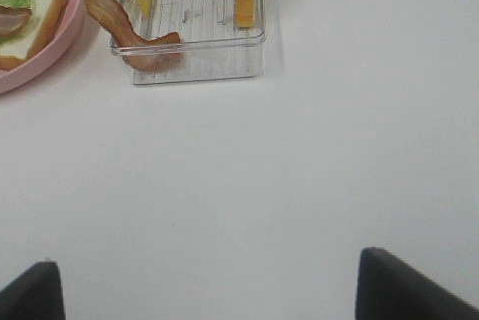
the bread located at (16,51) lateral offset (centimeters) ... left 17
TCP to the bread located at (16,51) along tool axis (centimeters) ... 38
